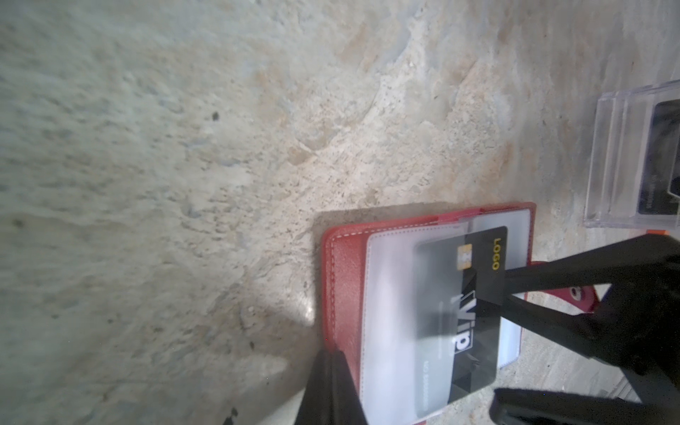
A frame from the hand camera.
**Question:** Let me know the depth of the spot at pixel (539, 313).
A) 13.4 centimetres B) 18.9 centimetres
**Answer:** A

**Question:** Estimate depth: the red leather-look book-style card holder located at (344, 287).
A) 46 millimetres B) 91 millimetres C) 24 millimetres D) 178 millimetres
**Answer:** B

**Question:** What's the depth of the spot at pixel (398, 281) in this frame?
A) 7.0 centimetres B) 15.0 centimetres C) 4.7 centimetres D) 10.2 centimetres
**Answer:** D

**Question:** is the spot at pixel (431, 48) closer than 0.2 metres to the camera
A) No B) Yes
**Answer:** B

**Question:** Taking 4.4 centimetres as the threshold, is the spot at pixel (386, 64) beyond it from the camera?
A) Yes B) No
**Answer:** A

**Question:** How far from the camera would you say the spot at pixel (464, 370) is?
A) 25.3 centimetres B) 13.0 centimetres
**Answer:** B

